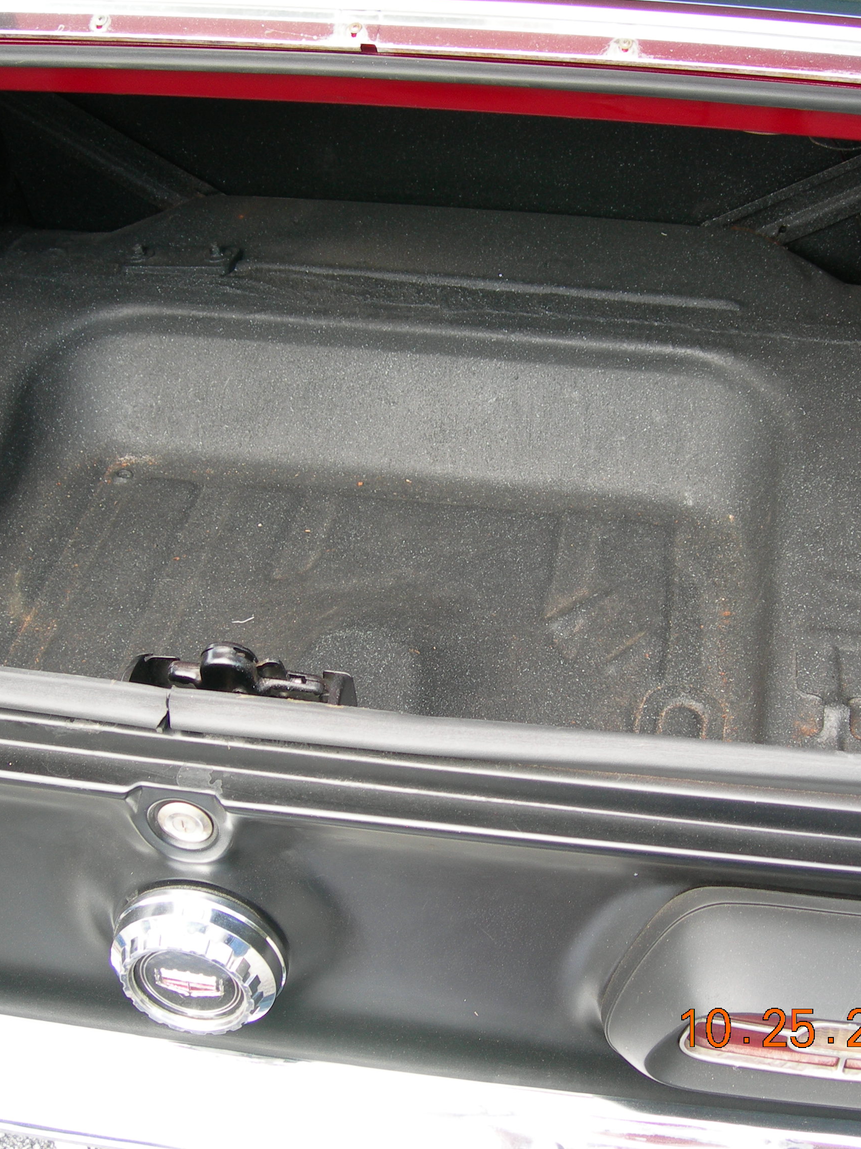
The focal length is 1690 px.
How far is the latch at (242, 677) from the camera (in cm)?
104.0
